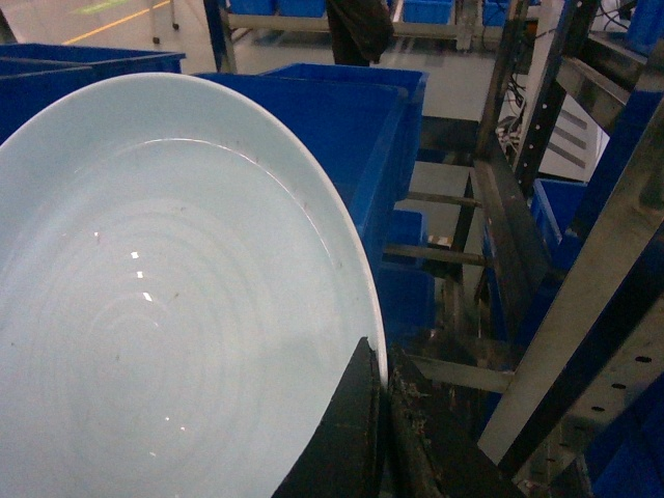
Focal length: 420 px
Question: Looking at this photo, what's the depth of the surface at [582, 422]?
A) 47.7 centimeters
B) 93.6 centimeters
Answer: A

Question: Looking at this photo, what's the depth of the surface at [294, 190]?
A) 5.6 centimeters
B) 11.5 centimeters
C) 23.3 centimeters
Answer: B

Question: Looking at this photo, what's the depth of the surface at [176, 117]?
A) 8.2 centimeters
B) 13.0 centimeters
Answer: B

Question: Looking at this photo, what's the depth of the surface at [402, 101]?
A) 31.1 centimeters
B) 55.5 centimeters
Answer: B

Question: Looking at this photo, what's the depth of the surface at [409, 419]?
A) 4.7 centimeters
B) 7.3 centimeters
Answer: B

